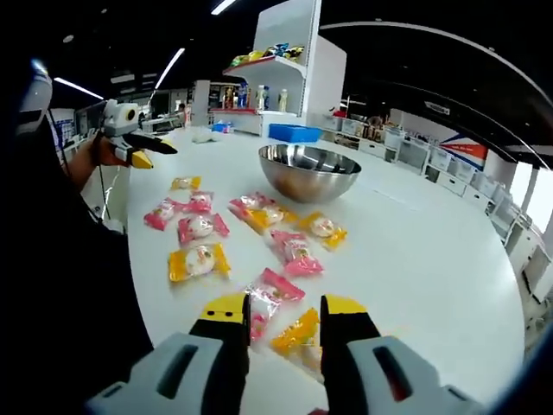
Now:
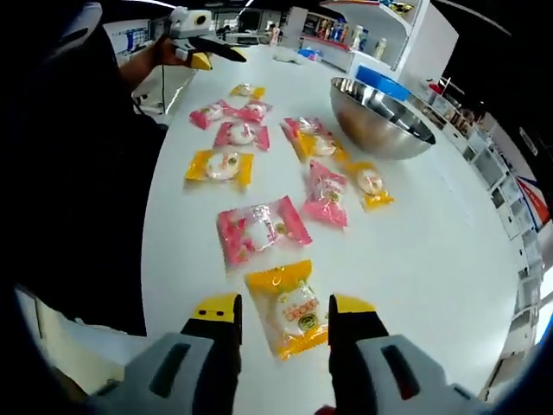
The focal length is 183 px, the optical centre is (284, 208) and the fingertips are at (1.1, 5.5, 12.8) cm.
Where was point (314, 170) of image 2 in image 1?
[277, 238]
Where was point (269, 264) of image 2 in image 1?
[281, 326]
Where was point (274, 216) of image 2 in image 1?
[265, 287]
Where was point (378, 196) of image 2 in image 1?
[335, 235]
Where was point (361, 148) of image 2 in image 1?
[301, 202]
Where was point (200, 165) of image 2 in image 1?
[180, 266]
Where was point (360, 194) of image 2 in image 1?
[320, 240]
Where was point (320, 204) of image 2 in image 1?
[295, 263]
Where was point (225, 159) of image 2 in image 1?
[200, 254]
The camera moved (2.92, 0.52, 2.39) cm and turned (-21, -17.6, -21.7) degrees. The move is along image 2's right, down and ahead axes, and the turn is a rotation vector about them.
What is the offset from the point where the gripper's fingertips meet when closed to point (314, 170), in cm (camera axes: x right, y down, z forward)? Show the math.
Match in image 1: (277, 238)
Lens distortion: too large to triangulate
Estimated depth ≈ 20.5 cm
Right of the camera = (x - centre x) * depth / focal length = (314 - 284) * 20.5 / 183 = 3.4 cm
Down from the camera = (y - centre y) * depth / focal length = (170 - 208) * 20.5 / 183 = -4.3 cm
From the fingertips = (right, down, depth) - fingertips = (3.4, -4.3, 20.5) - (1.1, 5.5, 12.8) = (2.3, -9.8, 7.7) cm
If I closed now, would that point be between the fingertips? no
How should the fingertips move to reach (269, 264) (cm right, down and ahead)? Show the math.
Match in image 1: (281, 326)
Lens distortion: too large to triangulate
Estimated depth ≈ 15.0 cm
Right of the camera ≈ -1.3 cm
Down from the camera ≈ 4.8 cm
From the fingertips = (right, down, depth) - fingertips = (-1.3, 4.8, 15.0) - (1.1, 5.5, 12.8) = (-2.4, -0.7, 2.2) cm
If I closed now, would that point be between the fingertips? no
